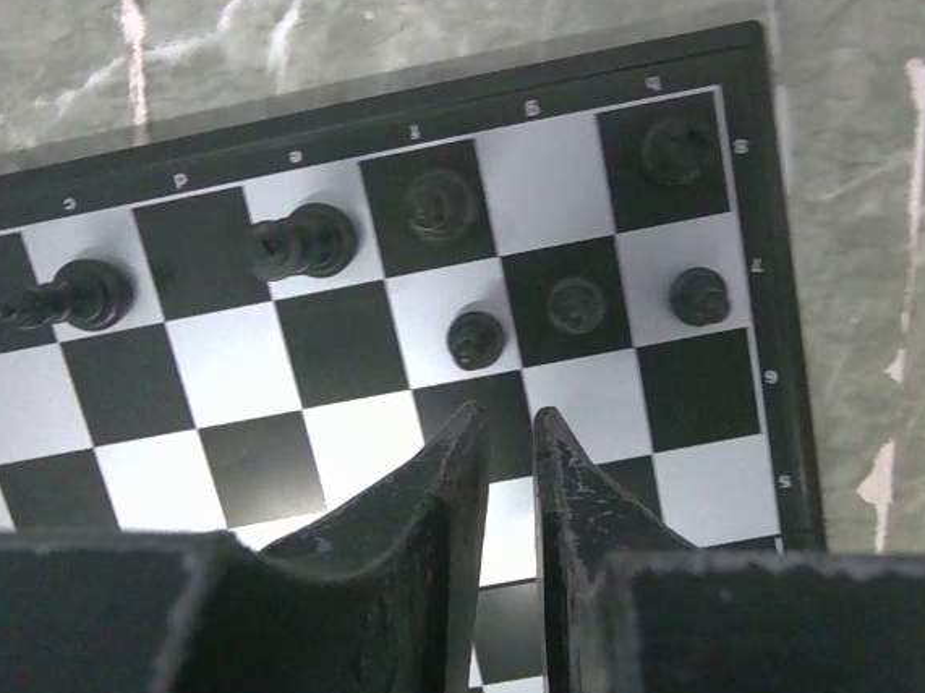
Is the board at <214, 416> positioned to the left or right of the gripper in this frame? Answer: Looks like left.
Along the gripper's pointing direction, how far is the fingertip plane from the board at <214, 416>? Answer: The board at <214, 416> is 2.5 centimetres ahead.
